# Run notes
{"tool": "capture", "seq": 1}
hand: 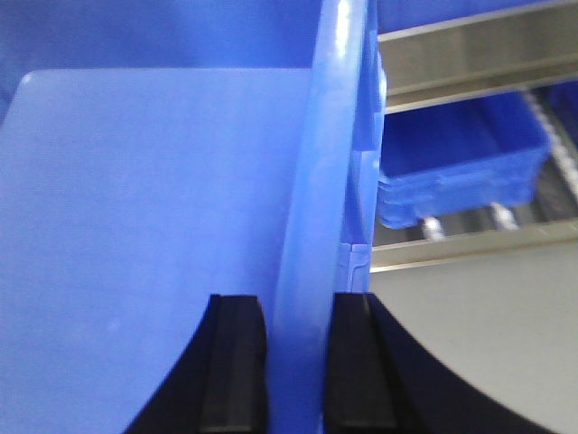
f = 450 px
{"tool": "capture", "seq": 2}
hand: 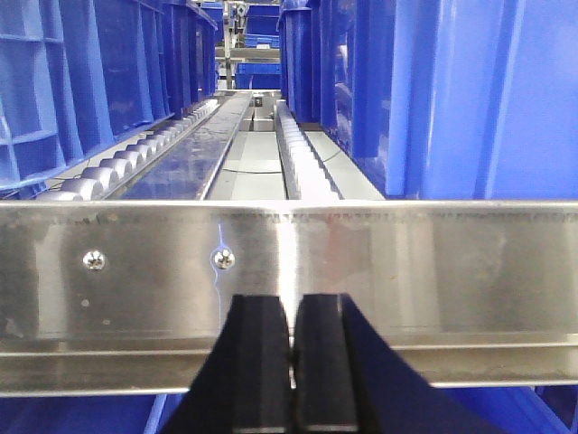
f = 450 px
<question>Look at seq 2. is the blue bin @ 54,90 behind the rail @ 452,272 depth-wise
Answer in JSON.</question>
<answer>{"estimate": true}</answer>
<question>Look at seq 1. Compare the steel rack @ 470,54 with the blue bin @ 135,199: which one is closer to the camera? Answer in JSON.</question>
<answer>{"estimate": "blue bin"}</answer>
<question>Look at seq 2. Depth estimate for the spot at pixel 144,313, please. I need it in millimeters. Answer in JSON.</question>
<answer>{"estimate_mm": 210}</answer>
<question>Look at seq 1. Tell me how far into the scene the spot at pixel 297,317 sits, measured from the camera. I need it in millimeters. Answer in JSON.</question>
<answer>{"estimate_mm": 102}</answer>
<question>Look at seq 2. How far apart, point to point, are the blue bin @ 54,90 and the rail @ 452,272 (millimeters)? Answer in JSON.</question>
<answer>{"estimate_mm": 260}</answer>
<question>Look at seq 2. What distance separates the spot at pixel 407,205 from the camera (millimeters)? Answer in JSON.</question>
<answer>{"estimate_mm": 211}</answer>
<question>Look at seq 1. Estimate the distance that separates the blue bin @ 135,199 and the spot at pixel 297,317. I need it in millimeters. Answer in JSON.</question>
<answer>{"estimate_mm": 242}</answer>
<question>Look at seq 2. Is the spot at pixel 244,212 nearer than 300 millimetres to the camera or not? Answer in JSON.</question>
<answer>{"estimate": true}</answer>
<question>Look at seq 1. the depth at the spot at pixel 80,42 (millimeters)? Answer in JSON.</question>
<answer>{"estimate_mm": 338}</answer>
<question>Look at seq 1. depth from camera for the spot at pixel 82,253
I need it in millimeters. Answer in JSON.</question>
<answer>{"estimate_mm": 308}</answer>
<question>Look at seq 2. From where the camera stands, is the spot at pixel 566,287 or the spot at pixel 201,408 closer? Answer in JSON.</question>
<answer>{"estimate": "spot at pixel 201,408"}</answer>
